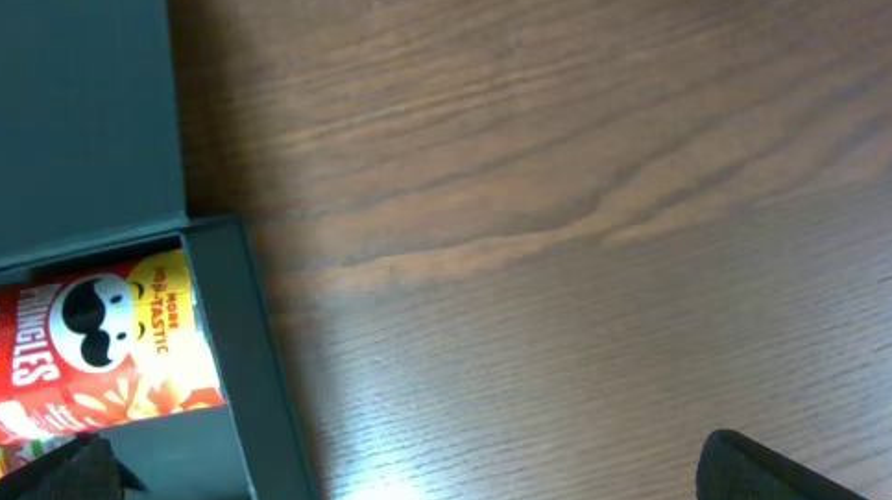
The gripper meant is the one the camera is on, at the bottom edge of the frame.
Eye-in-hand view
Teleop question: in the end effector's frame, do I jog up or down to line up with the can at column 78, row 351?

The gripper should go down.

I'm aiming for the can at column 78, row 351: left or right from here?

The can at column 78, row 351? left.

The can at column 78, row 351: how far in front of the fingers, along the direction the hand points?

Something like 4.5 in.

